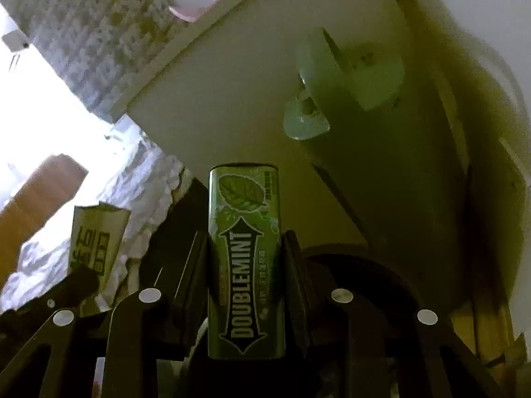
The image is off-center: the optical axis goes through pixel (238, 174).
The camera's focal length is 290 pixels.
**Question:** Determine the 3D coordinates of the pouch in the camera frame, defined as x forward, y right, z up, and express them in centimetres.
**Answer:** (20.3, -11.3, -5.2)

